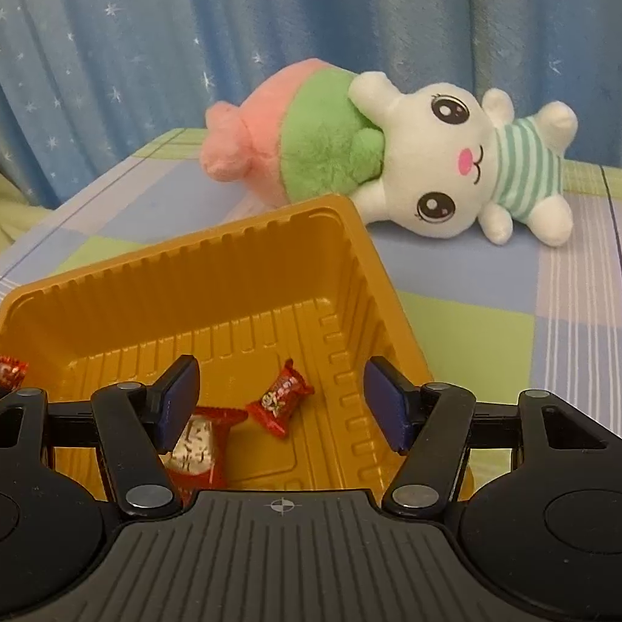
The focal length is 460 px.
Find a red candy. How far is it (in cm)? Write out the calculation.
Pixel: (274, 410)
Edge pixels: (262, 425), (303, 378)
Apparent span = √((303 − 262)² + (425 − 378)²) = 62 px
Actual span ≈ 3.6 cm
Depth = focal length × actual span ÷ apparent span = 460 × 3.6 ÷ 62 = 26.7 cm
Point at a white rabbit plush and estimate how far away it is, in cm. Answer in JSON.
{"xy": [459, 161], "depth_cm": 30.8}
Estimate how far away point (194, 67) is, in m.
0.66
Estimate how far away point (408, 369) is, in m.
0.19
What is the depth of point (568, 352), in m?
0.24
